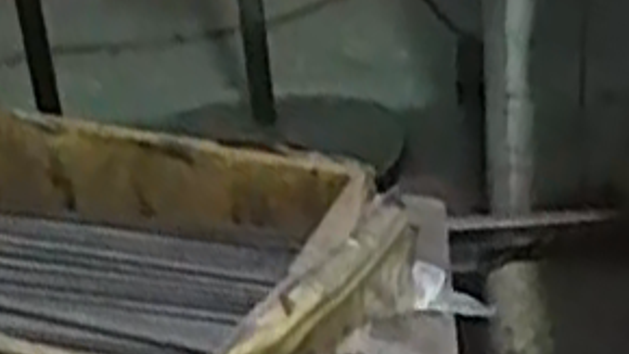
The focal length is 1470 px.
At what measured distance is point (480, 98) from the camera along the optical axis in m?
2.12

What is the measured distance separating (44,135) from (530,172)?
1450 millimetres

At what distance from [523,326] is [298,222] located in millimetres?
1177

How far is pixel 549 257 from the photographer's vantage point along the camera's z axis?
2202 millimetres

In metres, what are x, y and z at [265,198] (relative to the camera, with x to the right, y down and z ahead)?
(-0.023, 0.010, 0.694)

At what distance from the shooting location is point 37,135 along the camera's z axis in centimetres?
75.4

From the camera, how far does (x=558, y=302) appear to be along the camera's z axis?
2296 millimetres

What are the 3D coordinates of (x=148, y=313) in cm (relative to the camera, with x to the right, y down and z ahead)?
(-7.7, 6.3, 68.1)

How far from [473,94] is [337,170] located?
1.48 m

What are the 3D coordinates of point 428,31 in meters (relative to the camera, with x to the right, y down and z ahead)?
(0.207, -0.263, 2.675)

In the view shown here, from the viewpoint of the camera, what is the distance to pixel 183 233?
0.72 m

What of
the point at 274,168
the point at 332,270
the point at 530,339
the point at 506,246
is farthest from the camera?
the point at 506,246

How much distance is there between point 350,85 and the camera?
2.98 metres

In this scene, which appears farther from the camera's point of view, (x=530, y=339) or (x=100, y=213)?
(x=530, y=339)

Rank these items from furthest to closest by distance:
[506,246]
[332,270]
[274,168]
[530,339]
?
1. [506,246]
2. [530,339]
3. [274,168]
4. [332,270]

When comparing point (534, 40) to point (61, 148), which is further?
point (534, 40)

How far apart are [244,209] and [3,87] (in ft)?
7.17

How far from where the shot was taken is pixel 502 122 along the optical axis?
2093 mm

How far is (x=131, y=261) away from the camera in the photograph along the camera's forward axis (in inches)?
28.15

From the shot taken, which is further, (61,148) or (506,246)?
(506,246)

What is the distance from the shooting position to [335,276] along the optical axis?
1.972 ft

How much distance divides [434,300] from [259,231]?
90 mm

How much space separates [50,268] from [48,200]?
0.143 feet
